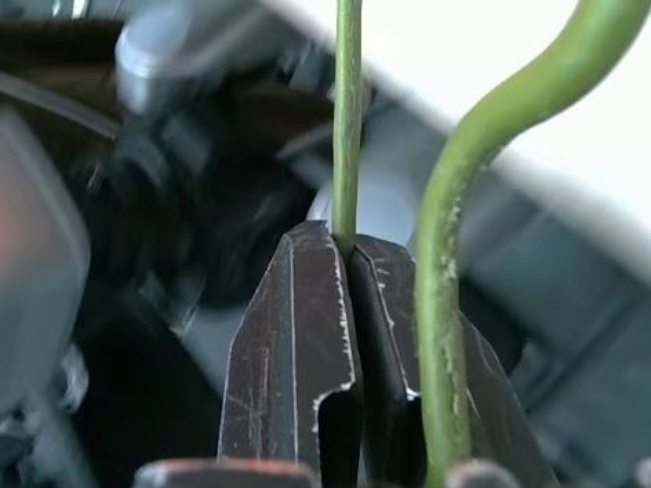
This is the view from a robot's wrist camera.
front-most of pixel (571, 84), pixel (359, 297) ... pixel (571, 84)
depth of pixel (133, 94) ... 14 in
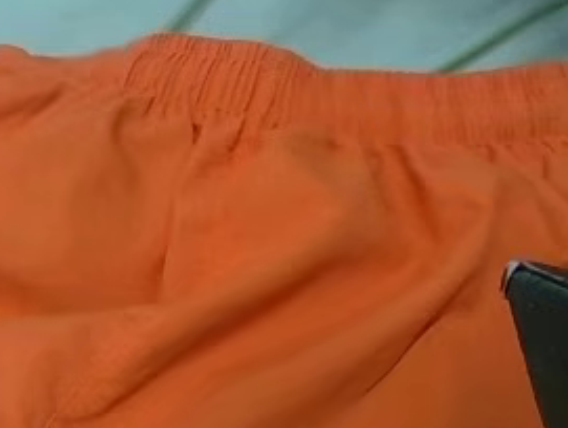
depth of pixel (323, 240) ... 11 in
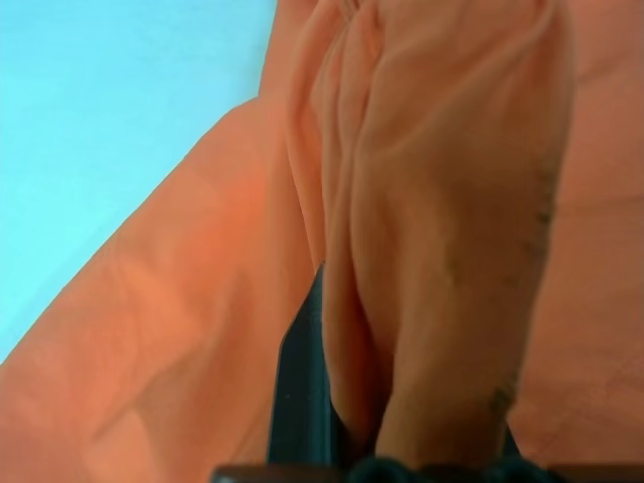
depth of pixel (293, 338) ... 3 in
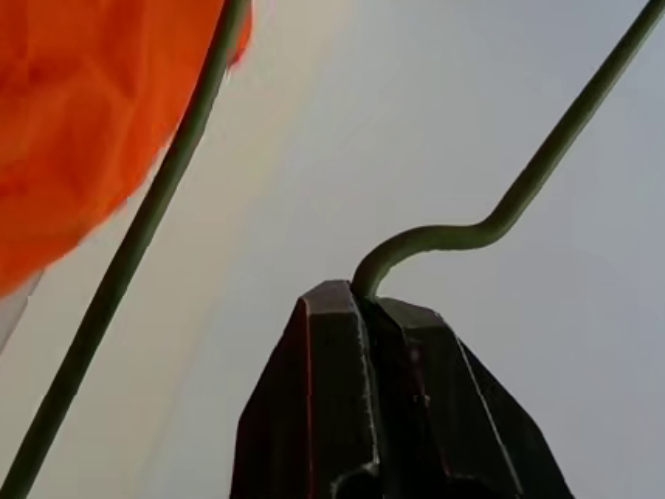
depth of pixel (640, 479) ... 21 in
